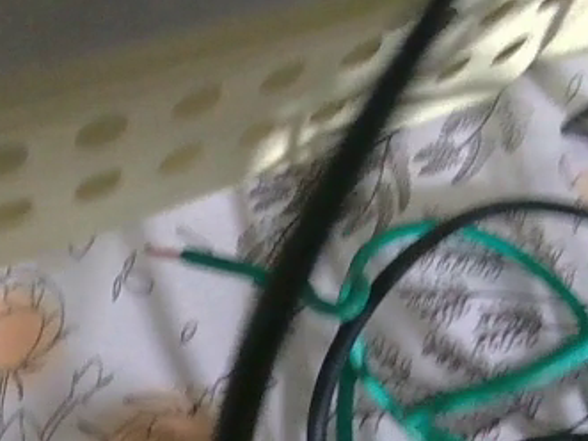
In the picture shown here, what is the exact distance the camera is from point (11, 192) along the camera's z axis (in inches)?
3.83

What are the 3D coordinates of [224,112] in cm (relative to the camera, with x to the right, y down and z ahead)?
(-1.1, -1.6, 10.9)

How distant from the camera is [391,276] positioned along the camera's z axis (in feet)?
0.471

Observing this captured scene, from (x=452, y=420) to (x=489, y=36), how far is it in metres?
0.073

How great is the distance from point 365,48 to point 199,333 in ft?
0.188

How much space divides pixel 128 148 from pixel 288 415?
0.057 m

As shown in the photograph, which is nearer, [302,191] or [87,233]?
[87,233]

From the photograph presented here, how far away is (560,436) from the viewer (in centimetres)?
13.8

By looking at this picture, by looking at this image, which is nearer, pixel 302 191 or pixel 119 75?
pixel 119 75

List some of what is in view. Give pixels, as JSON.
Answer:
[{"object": "black cable", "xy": [297, 256]}]

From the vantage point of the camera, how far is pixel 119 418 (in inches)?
4.57

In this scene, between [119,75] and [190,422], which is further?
[190,422]

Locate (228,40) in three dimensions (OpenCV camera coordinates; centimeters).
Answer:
(-0.8, -2.3, 8.9)

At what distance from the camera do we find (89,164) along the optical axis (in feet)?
0.334

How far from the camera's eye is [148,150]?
0.107 m

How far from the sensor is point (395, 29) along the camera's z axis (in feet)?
0.361

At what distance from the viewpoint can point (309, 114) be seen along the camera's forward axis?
0.126 meters

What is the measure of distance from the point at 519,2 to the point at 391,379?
72 mm
